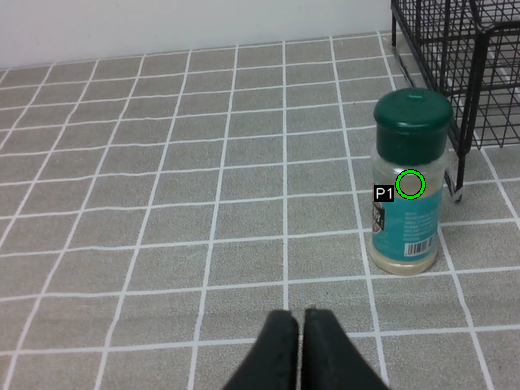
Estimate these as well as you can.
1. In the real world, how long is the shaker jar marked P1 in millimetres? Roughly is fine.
106 mm
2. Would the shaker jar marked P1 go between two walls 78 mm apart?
Yes
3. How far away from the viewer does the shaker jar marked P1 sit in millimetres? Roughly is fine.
269 mm
